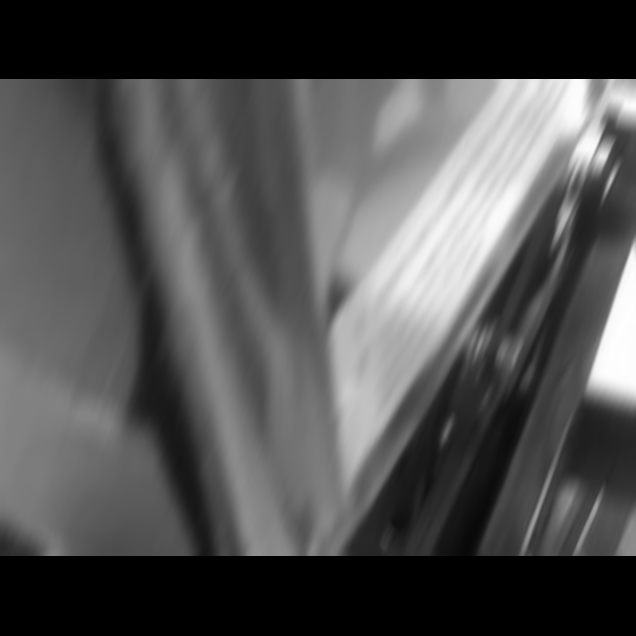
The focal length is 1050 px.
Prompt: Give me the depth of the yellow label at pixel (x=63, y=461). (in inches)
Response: 3.5 in

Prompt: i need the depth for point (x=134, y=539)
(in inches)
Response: 3.6 in

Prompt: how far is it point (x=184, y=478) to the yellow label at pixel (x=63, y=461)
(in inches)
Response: 0.5 in

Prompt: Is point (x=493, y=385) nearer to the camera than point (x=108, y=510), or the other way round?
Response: point (x=108, y=510)

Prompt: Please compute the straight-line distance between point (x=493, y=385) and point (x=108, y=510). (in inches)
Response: 3.5 in

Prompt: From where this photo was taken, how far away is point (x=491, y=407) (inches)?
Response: 6.5 in

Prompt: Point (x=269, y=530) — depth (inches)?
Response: 3.4 in

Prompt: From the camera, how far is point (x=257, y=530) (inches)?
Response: 3.3 in

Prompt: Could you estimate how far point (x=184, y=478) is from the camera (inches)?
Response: 3.2 in

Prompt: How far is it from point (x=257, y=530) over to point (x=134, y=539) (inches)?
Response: 0.5 in

